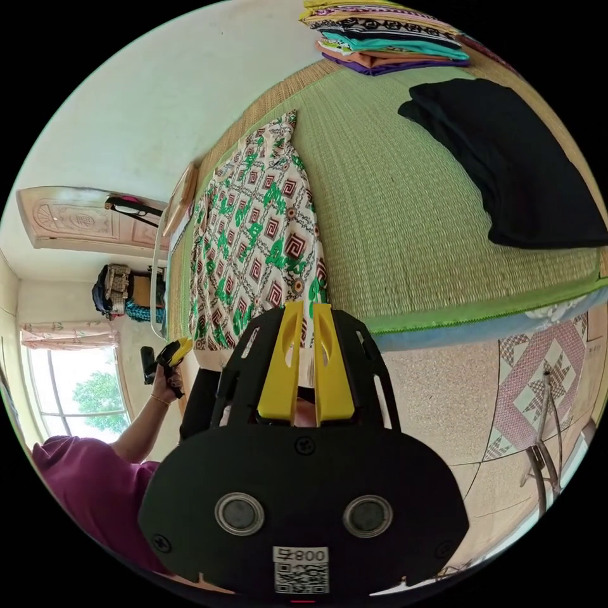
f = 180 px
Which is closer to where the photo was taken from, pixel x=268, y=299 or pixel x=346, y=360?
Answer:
pixel x=346, y=360
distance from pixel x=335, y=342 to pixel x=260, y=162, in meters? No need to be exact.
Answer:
0.49
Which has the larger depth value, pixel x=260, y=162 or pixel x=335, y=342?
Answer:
pixel x=260, y=162
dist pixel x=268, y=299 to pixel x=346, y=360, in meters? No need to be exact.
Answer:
0.25
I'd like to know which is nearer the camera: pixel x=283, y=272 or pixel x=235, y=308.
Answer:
pixel x=283, y=272
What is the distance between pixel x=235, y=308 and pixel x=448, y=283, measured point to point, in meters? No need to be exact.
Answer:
0.37
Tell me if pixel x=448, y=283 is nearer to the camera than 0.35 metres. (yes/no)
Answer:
Yes.
